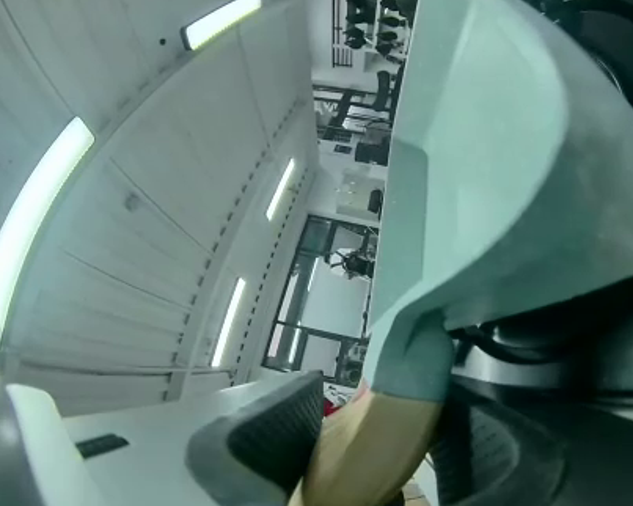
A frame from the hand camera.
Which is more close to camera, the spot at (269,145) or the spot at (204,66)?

The spot at (204,66), I think.

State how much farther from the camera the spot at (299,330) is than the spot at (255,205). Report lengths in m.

By about 0.65 meters.

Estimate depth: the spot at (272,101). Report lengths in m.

That's 3.12 meters.

